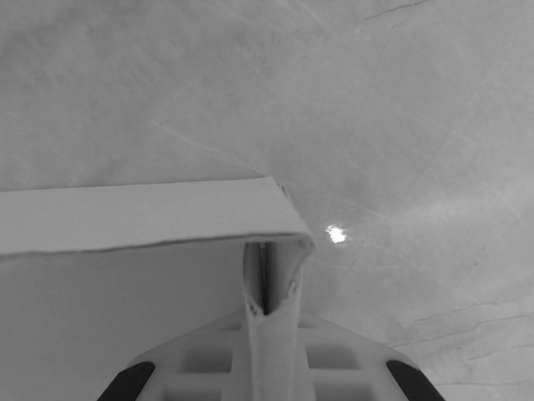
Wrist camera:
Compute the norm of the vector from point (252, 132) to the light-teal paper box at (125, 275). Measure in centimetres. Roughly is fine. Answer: 5
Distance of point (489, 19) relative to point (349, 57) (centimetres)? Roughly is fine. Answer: 3
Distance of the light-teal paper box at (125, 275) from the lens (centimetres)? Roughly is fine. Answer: 8
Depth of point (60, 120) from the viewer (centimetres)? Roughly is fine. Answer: 6
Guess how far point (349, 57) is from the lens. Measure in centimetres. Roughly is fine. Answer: 7
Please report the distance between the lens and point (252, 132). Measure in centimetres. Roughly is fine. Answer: 7
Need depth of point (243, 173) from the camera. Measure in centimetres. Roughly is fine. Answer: 7
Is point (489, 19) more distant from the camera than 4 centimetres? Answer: yes
